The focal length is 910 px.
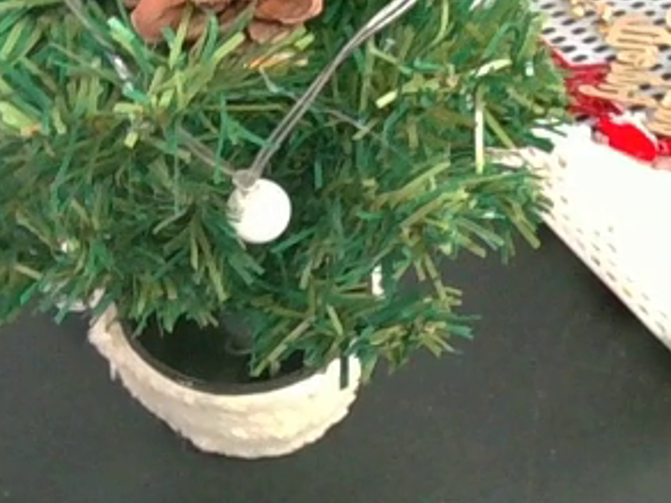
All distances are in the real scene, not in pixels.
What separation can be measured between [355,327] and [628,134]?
0.267 meters

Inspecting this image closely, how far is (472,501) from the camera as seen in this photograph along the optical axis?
1.177ft

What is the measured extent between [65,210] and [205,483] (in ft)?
0.608

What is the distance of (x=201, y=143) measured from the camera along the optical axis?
0.641 ft

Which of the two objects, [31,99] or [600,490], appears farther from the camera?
[600,490]

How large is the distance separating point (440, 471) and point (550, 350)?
0.079 meters

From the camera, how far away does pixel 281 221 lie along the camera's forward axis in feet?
0.718

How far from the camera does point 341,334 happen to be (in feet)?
0.747

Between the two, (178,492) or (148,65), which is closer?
(148,65)

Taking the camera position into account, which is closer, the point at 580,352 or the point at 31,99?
the point at 31,99

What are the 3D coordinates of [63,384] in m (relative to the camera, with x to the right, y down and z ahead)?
(-0.118, 0.058, 0.395)

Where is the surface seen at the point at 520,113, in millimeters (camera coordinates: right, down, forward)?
(49, -36, 237)

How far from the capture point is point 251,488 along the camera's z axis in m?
0.365

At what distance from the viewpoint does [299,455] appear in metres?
0.373

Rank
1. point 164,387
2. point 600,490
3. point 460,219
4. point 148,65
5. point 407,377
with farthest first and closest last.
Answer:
1. point 407,377
2. point 600,490
3. point 164,387
4. point 460,219
5. point 148,65

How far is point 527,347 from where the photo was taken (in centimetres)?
40.3

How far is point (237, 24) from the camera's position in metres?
0.172

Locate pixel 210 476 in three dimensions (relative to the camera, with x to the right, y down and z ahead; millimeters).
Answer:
(-51, 92, 368)

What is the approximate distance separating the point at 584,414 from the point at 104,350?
0.656ft

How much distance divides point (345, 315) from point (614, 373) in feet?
0.670

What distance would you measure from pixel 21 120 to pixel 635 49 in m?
0.408

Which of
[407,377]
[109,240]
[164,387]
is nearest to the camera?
[109,240]

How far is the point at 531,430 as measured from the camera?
1.239ft
